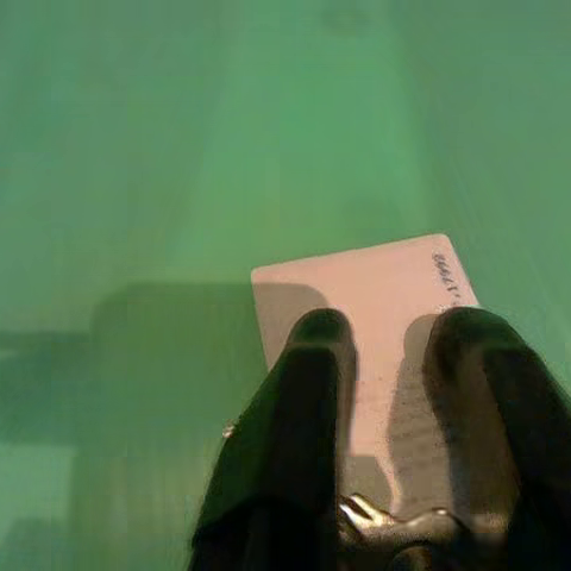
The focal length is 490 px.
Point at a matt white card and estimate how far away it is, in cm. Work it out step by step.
Pixel: (391, 288)
Edges: (356, 250), (406, 517)
Span in the image = sqrt((406 - 356)^2 + (517 - 250)^2) = 272 px
Physical span: about 6.2 cm
Distance from the camera = focal length * physical span / span in the image = 490 * 6.2 / 272 = 11.2 cm
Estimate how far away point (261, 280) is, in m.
0.118
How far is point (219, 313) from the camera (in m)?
0.115
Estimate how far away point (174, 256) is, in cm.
12.1
